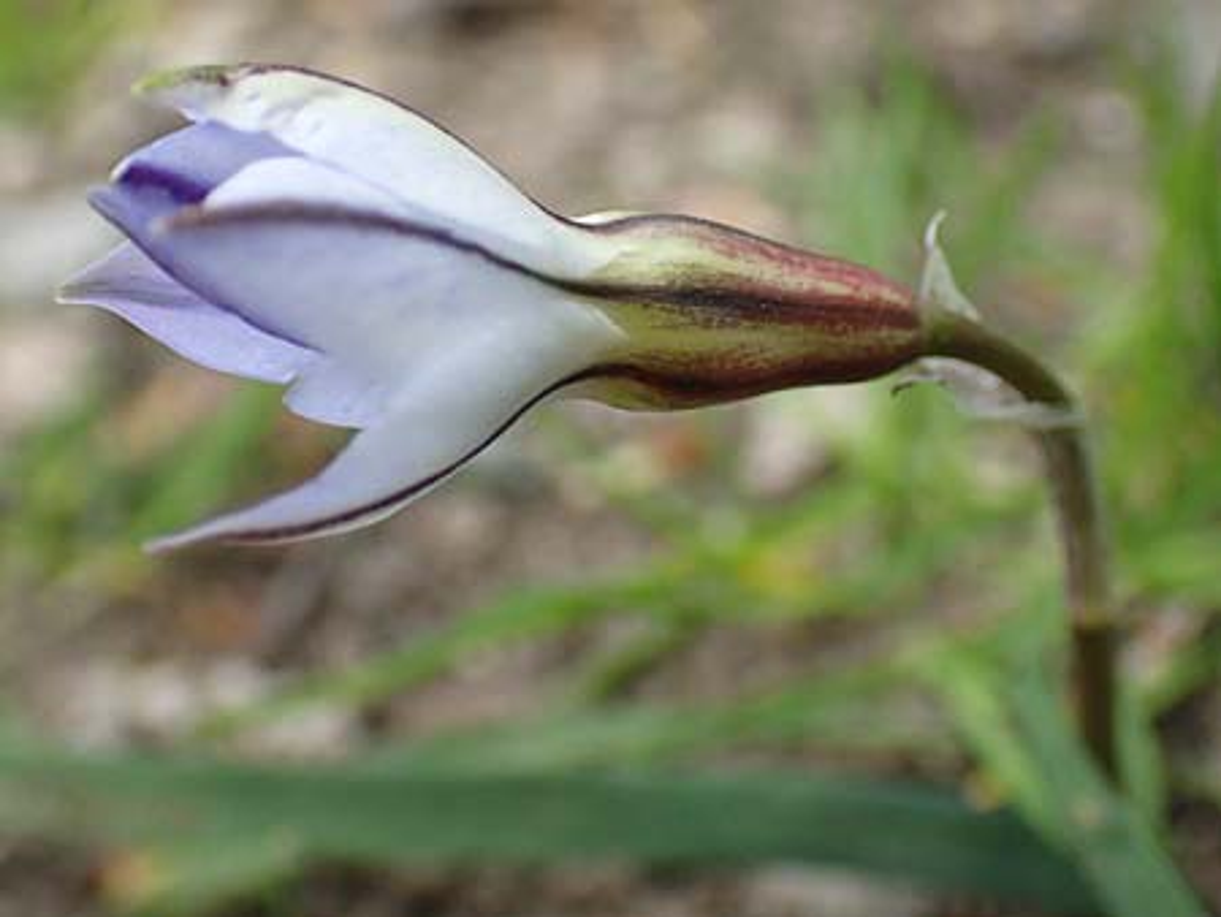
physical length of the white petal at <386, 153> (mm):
20
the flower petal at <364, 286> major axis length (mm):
19
